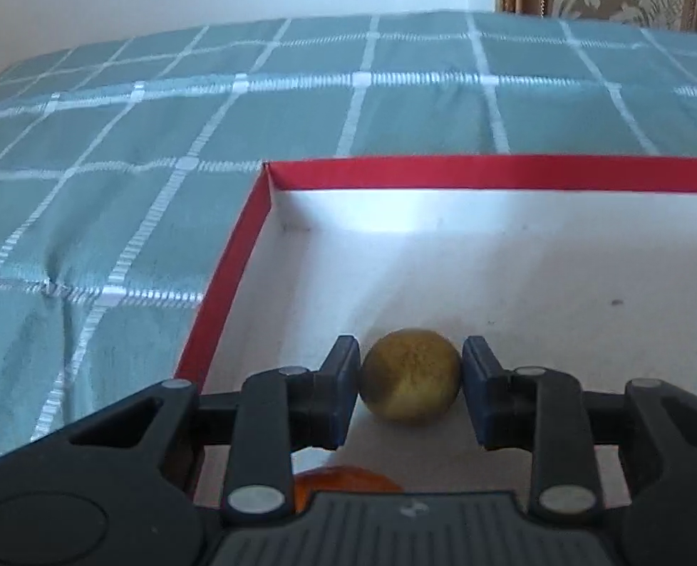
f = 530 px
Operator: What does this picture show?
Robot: A black gripper has its fingers around a round brownish-yellow object inside a white box with a red rim, set on a blue-green checked cloth.
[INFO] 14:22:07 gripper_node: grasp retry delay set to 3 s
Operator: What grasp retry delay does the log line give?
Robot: 3 s
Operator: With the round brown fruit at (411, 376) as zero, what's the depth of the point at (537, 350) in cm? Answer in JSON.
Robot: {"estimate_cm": 3.1}
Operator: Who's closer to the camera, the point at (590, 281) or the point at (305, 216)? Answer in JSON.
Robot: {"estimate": "point at (590, 281)"}
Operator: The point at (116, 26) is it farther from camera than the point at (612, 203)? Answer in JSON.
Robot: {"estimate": true}
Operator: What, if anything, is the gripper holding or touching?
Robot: A round brownish-yellow object
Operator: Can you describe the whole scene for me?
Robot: A black two-fingered gripper reaches into a shallow white box with a red rim, with a round brownish-yellow object between its fingertips. Part of an orange object shows below, behind the gripper. The box rests on a blue-green cloth with a white checked pattern, and a bit of patterned fabric is visible in the top right corner.
